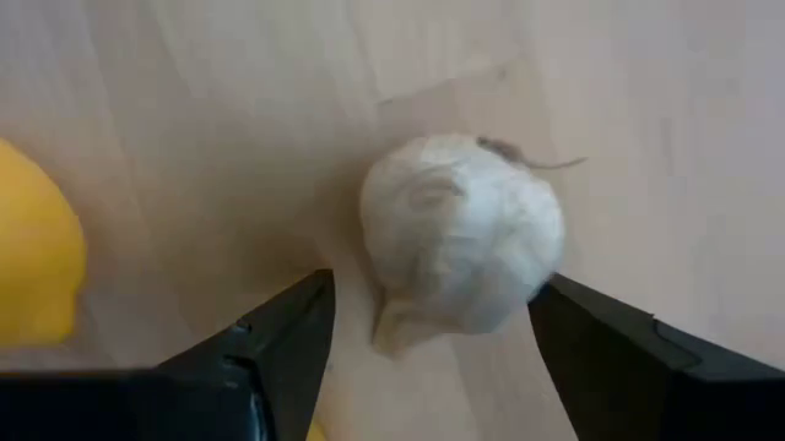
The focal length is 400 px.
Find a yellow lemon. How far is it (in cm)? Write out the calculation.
Location: (42, 239)
Opposite edges: (42, 170), (42, 342)
Apparent size = 342 − 170 = 172 px
Actual size ≈ 3.9 cm
Depth = focal length × actual size ÷ apparent size = 400 × 3.9 ÷ 172 = 9.1 cm
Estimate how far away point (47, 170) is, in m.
0.10
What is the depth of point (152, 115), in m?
0.10
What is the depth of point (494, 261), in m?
0.08
